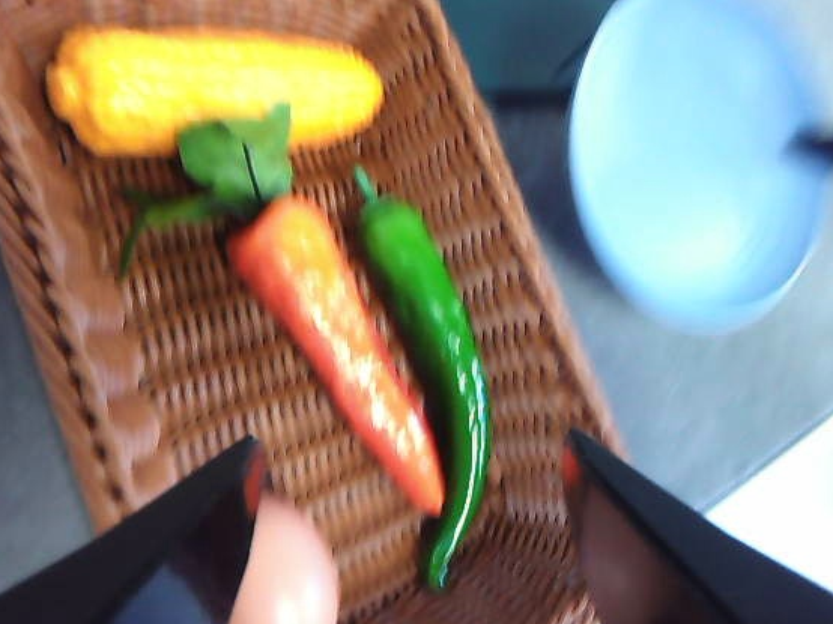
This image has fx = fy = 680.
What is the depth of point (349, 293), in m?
0.269
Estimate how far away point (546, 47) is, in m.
0.439
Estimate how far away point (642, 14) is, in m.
0.383
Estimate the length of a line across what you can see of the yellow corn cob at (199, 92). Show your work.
Actual span ≈ 13.2 cm
Endpoints: (48, 89), (380, 97)
Span in pixels = √((380 - 48)² + (97 - 89)²) = 332 px
